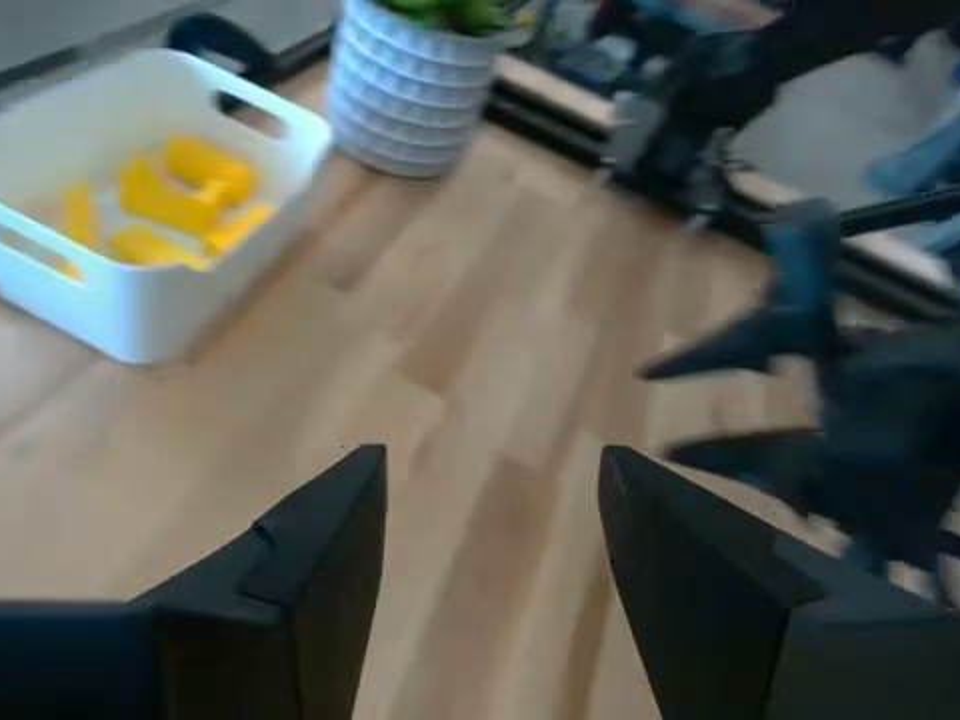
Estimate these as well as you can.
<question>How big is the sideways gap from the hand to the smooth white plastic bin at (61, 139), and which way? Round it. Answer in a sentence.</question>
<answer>The side offset from the fingertips to the smooth white plastic bin at (61, 139) works out to 24 cm to the left.</answer>
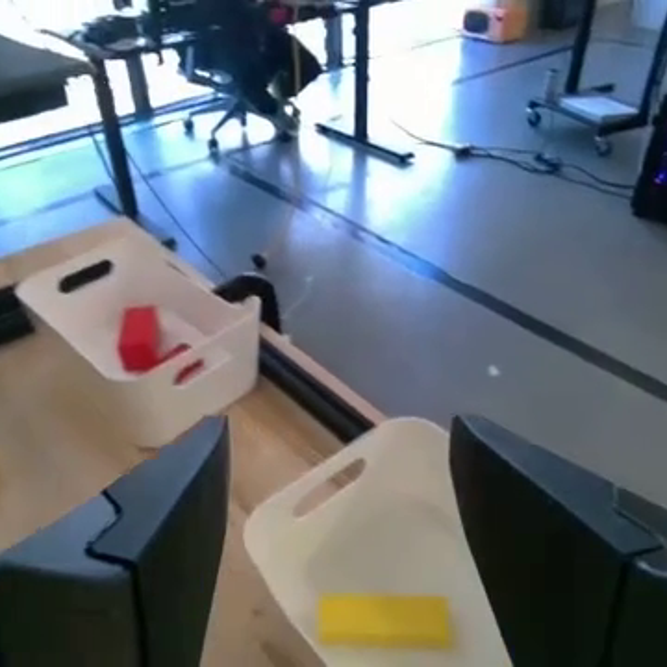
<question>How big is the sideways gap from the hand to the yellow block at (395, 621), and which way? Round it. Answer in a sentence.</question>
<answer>The side offset from the fingertips to the yellow block at (395, 621) works out to 5 cm to the right.</answer>
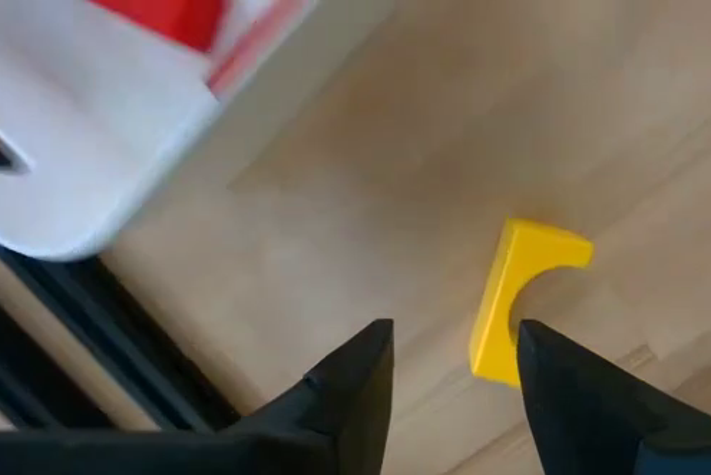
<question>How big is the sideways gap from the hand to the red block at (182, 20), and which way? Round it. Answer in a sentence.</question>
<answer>The side offset from the fingertips to the red block at (182, 20) works out to 10 cm to the left.</answer>
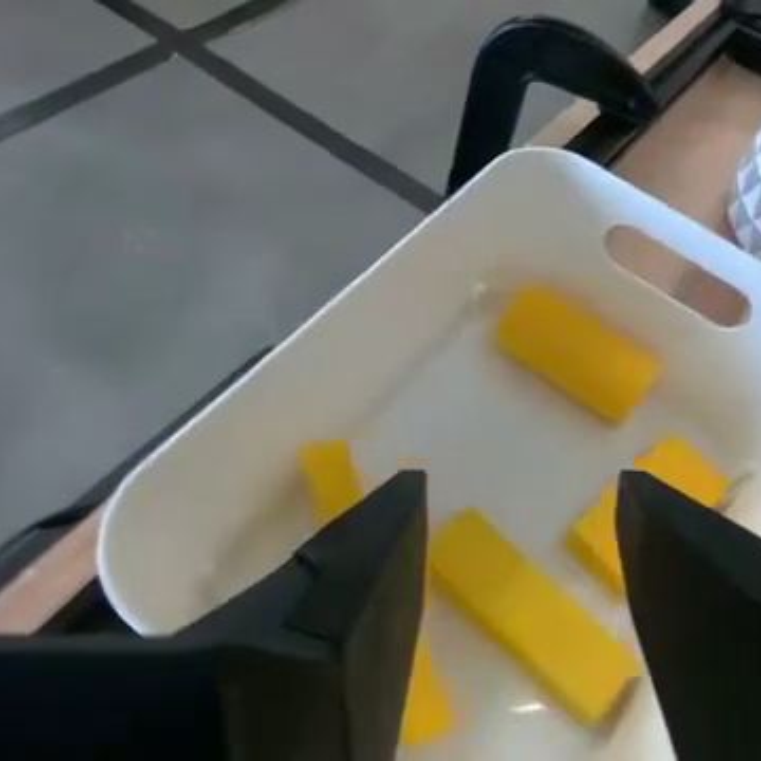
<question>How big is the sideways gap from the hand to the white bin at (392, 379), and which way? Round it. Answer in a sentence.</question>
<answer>The side offset from the fingertips to the white bin at (392, 379) works out to 4 cm to the left.</answer>
